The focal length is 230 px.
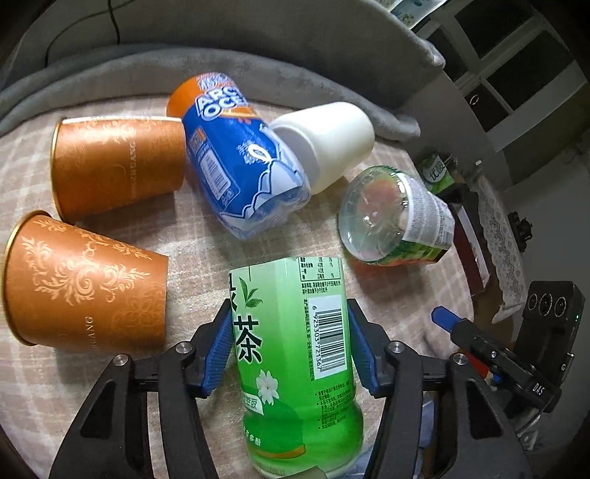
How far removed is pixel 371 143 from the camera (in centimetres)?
19.8

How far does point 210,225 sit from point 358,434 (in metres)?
0.160

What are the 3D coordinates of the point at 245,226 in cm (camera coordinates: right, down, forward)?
(-2.6, -1.1, 12.7)

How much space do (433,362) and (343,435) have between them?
51 mm

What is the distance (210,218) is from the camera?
16.0cm

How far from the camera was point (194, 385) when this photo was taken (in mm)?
62

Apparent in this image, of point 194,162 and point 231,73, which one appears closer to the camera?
point 194,162

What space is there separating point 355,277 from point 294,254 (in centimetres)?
6.2

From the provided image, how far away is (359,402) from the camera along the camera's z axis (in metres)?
0.150

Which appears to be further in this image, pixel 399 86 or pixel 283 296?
pixel 399 86

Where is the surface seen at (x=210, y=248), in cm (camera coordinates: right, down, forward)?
(-5.6, 0.2, 15.1)

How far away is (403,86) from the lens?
30.3 centimetres

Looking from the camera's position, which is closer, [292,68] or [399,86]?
[292,68]

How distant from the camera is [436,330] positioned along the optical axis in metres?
0.227

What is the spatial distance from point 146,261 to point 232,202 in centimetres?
5.5

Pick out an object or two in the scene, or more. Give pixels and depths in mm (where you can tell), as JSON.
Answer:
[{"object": "plain white paper cup", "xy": [328, 143], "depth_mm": 152}, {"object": "pink-and-beige plaid blanket", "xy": [199, 235], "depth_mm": 151}, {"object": "grey plush cushion", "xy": [258, 37]}, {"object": "blue-labelled cut plastic bottle cup", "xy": [239, 165], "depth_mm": 116}, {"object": "green cut-off plastic tea-bottle cup", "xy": [291, 346], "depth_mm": 82}]

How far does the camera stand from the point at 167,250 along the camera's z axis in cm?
13.6

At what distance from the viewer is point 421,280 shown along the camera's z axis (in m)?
0.245
